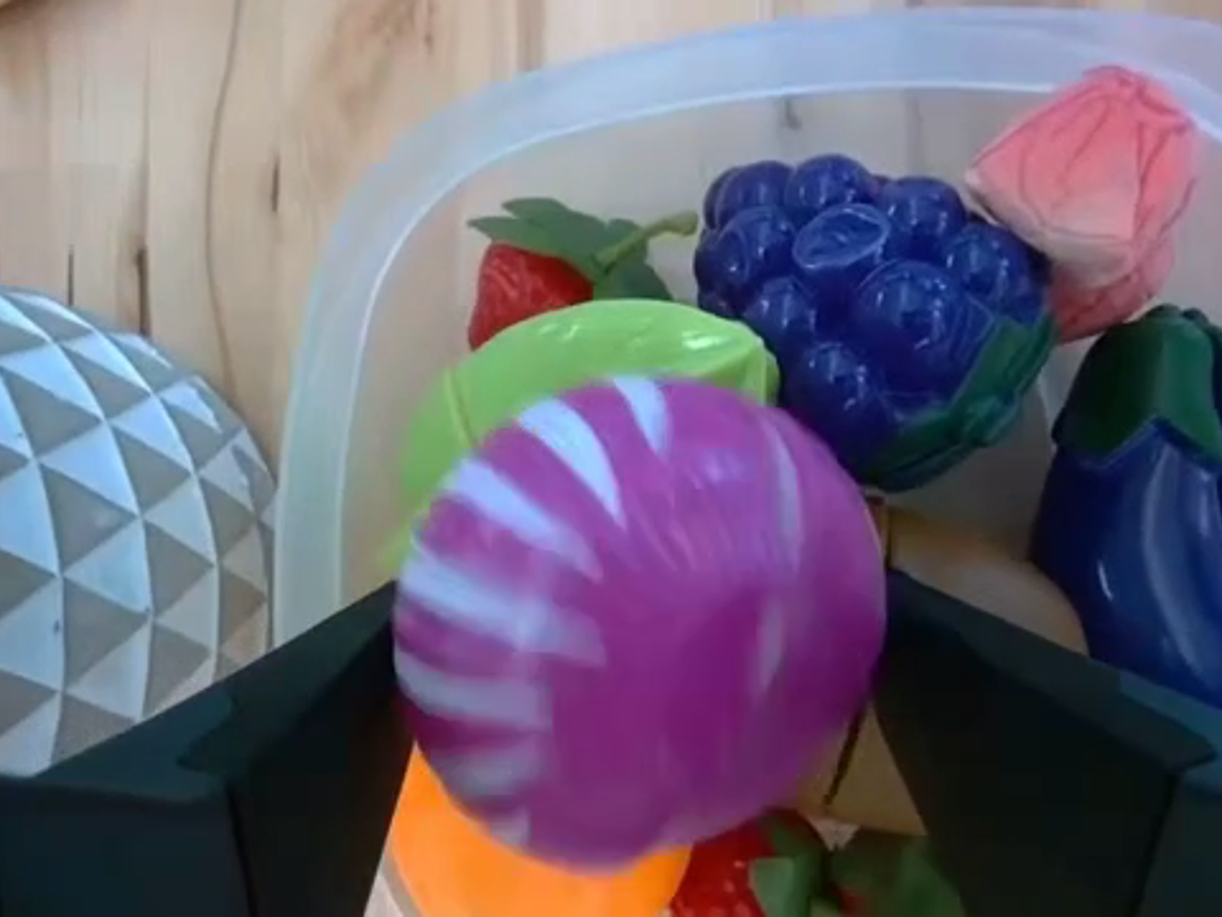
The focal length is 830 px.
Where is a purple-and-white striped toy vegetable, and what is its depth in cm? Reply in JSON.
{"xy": [635, 612], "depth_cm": 7.6}
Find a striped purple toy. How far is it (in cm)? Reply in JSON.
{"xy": [500, 635], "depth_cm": 7.7}
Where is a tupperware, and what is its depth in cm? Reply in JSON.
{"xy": [500, 154], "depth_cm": 18.2}
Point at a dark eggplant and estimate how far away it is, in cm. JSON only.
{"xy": [1164, 520], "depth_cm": 12.2}
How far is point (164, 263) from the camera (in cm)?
19.9
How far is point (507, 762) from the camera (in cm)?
7.9
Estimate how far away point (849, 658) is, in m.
0.086
